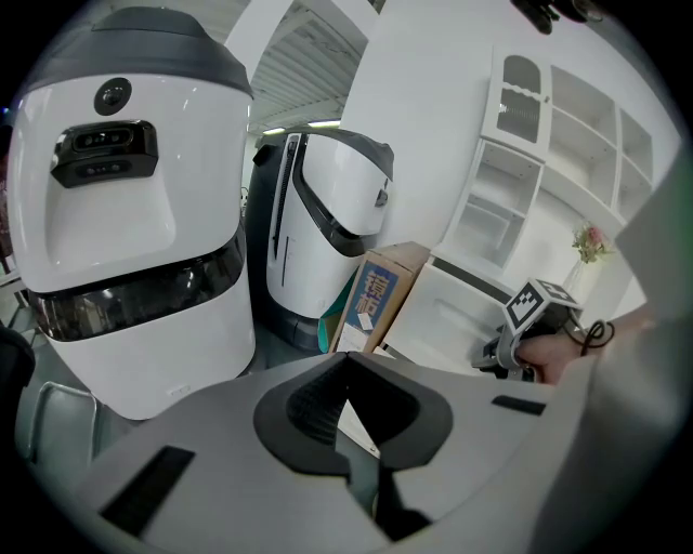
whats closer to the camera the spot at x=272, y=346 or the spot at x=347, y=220 the spot at x=347, y=220
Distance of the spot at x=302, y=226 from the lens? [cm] 61.1 cm
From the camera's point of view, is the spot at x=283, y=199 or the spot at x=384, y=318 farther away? the spot at x=283, y=199
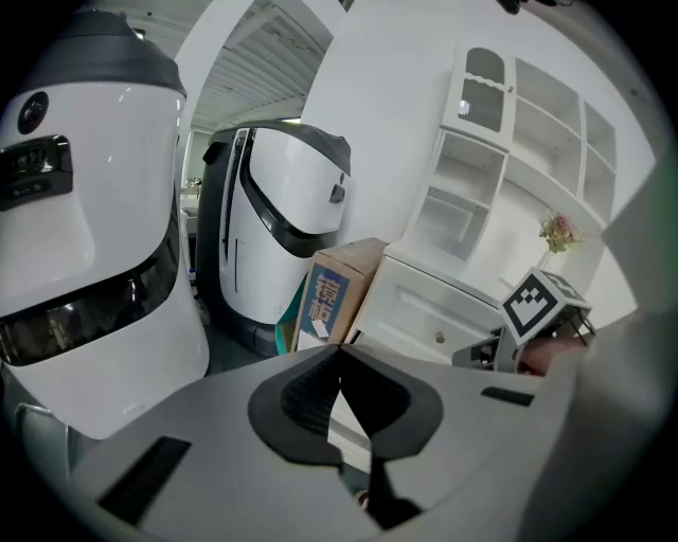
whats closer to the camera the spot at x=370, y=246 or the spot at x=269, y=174 the spot at x=269, y=174
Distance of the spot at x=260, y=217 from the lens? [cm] 50.9 cm
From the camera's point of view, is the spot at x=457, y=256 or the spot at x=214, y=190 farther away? the spot at x=457, y=256
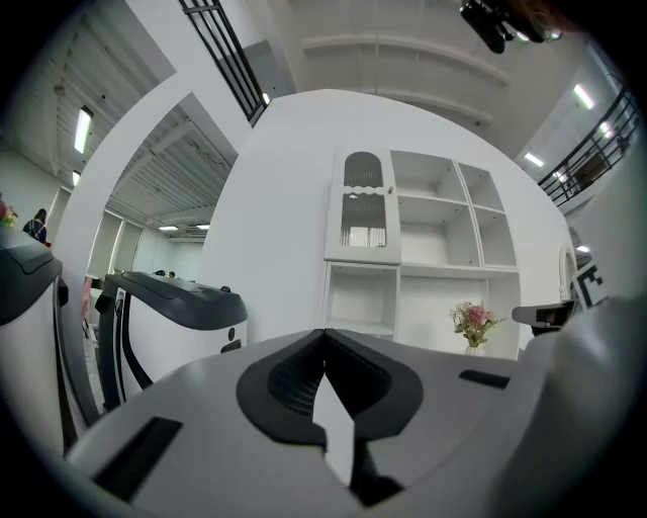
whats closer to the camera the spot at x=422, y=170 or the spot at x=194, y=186 the spot at x=422, y=170
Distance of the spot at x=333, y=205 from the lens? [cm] 64.2 cm
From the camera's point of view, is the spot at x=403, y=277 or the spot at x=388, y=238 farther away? the spot at x=403, y=277
